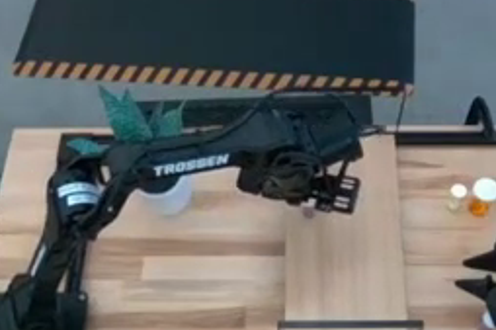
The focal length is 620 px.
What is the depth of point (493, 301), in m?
0.909
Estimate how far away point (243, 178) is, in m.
0.955
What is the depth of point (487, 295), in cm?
92.0
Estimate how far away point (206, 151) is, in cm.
74.4
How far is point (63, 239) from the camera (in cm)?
75.0
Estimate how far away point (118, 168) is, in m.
0.708
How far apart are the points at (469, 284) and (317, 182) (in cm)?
29.1
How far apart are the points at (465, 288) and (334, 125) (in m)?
0.363
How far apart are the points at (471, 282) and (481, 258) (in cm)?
6.2
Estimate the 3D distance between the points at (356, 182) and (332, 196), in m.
0.040
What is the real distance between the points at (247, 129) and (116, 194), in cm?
17.4
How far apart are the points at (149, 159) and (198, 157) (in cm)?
5.6
